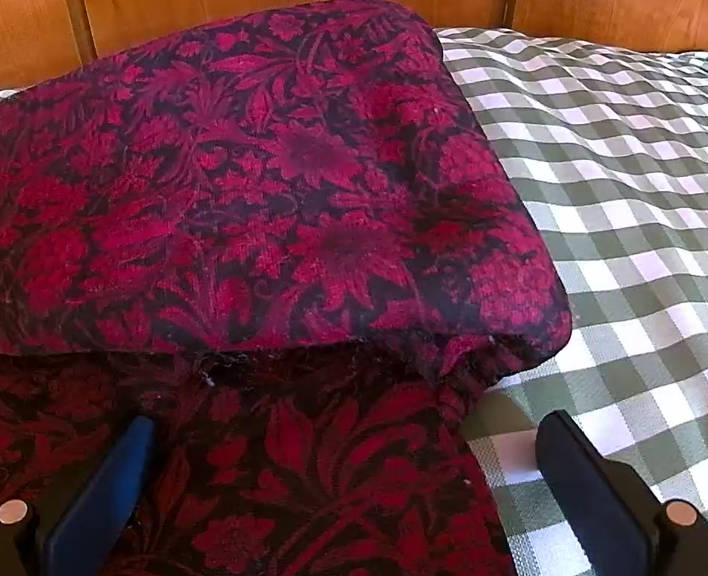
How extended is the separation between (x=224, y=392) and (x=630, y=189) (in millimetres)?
208

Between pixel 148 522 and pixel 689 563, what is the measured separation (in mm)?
115

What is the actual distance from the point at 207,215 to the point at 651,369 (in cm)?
15.4

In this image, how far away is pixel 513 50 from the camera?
298 mm

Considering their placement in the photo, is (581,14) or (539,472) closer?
(539,472)

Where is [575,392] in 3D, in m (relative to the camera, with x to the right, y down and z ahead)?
(0.070, 0.033, 0.131)

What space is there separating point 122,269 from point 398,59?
0.123 m

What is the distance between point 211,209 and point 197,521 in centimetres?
8.3

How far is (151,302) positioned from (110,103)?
0.289 ft

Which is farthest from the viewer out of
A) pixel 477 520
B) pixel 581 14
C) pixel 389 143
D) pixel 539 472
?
pixel 581 14

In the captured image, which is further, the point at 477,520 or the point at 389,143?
the point at 389,143

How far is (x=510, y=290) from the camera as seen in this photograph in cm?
10.5

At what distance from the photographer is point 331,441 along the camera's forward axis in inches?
4.26

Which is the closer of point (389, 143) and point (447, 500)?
point (447, 500)

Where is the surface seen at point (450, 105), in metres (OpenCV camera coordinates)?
(0.034, -0.065, 0.153)

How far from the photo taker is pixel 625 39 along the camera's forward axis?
424 millimetres

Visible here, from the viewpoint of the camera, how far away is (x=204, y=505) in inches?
3.82

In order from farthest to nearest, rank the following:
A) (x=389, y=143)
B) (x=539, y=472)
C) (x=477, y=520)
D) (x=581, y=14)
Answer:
(x=581, y=14) → (x=389, y=143) → (x=539, y=472) → (x=477, y=520)

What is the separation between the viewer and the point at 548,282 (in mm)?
108

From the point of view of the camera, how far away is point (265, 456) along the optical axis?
106 millimetres

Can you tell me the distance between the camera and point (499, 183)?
0.131 metres

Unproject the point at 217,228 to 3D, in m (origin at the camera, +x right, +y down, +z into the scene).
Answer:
(-0.037, -0.016, 0.121)

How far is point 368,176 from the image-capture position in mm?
135
